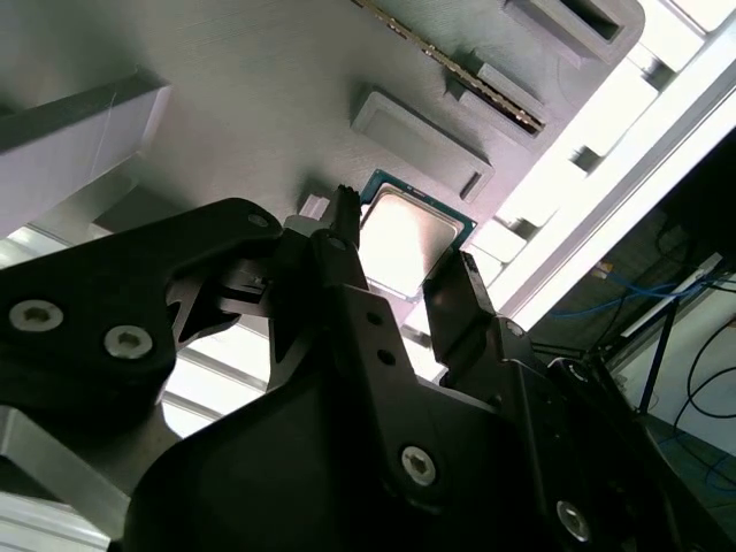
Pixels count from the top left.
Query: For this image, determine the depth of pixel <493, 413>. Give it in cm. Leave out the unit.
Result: 9
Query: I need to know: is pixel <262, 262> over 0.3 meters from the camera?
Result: No.
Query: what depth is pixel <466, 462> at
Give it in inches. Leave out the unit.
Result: 3
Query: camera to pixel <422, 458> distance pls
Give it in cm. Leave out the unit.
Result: 7
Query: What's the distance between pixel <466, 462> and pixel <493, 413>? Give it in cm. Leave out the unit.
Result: 2
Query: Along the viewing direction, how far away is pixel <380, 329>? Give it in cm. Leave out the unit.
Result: 9
